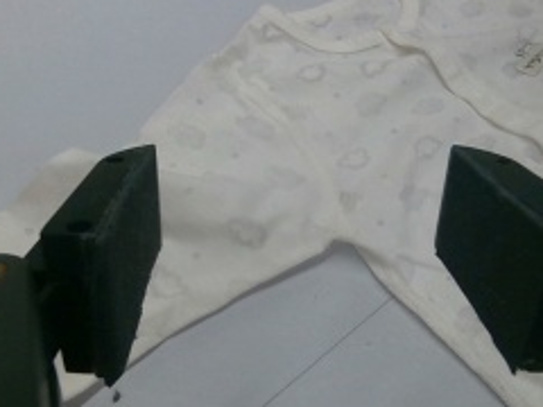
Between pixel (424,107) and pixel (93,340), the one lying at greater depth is pixel (424,107).
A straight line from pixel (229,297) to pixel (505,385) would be 4.7 inches long.
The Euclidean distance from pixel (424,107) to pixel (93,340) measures 9.4 inches.
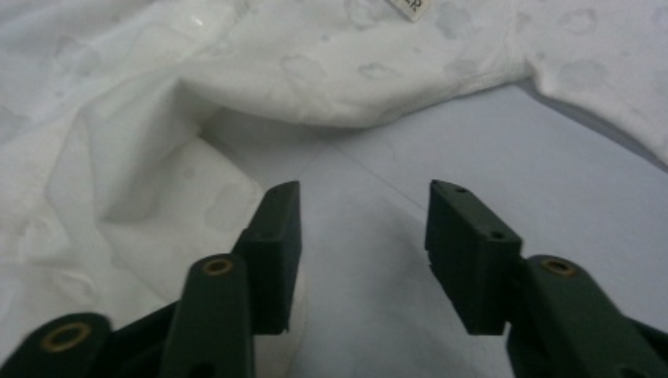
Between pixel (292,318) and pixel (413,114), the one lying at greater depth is pixel (413,114).
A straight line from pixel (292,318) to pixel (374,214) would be 1.7 inches long.
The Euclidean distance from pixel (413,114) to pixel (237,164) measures 2.8 inches.
